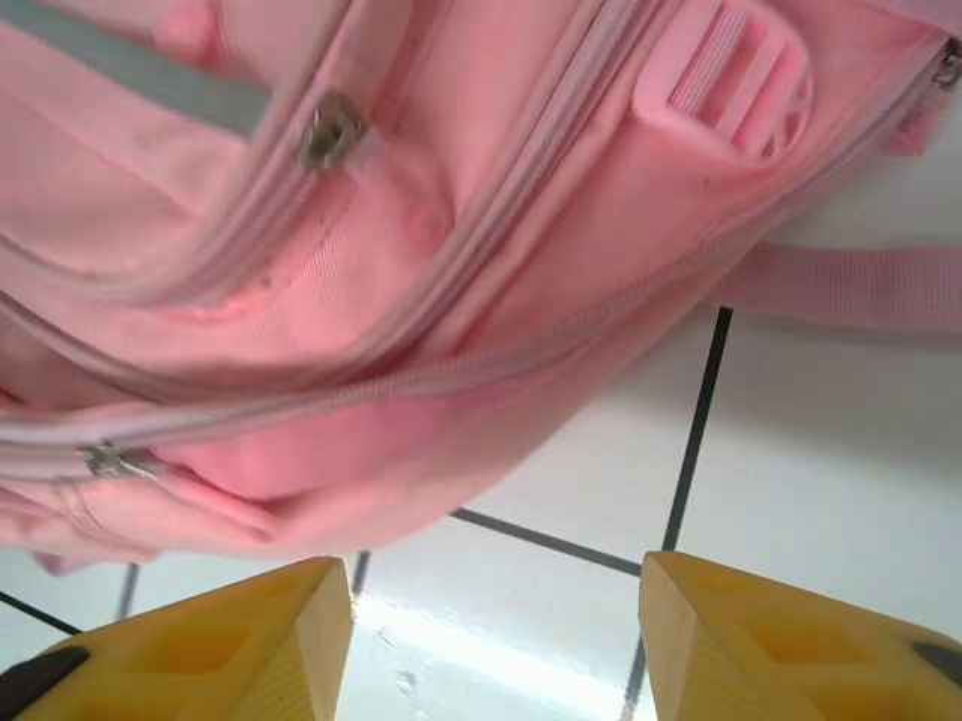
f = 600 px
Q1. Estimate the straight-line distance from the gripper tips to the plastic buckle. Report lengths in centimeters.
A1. 12

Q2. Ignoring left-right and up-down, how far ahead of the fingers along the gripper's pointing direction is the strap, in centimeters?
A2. 10

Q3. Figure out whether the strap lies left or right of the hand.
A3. right

